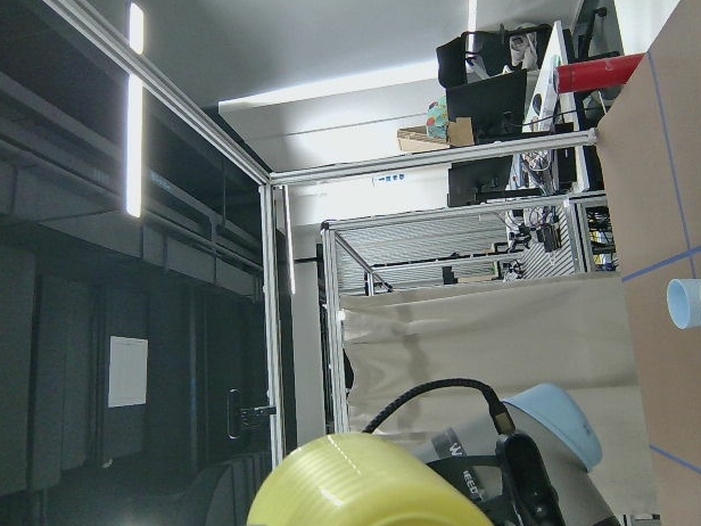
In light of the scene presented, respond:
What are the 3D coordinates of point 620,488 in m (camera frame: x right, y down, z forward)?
(0.893, 0.747, 1.738)

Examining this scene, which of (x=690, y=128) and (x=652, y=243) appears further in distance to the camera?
(x=652, y=243)

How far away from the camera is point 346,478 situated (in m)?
0.229

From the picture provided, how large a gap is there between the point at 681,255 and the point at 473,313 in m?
0.995

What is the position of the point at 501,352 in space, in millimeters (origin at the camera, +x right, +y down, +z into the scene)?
(543, 322, 1898)

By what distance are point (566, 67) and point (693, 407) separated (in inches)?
30.61

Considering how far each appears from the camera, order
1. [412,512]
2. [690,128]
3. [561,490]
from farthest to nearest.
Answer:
1. [690,128]
2. [561,490]
3. [412,512]

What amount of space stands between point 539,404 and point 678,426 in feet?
2.679

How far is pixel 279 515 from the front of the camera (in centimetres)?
23.3

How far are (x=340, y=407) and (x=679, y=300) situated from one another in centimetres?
137.2

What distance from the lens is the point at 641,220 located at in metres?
1.140

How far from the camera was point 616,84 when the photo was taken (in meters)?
1.222

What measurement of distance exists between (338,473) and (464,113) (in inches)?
84.96

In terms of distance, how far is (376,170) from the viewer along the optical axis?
1473mm

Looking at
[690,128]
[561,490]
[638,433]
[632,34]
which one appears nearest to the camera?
[561,490]

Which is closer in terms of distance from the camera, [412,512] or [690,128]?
[412,512]

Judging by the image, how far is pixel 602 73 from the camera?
1208 millimetres

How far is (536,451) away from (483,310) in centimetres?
162.2

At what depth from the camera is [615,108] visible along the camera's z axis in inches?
48.02

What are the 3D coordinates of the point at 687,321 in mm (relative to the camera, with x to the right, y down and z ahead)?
(501, 87, 780)

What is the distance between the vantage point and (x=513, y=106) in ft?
7.189

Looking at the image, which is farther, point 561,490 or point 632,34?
point 632,34

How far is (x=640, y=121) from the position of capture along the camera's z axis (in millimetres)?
1085
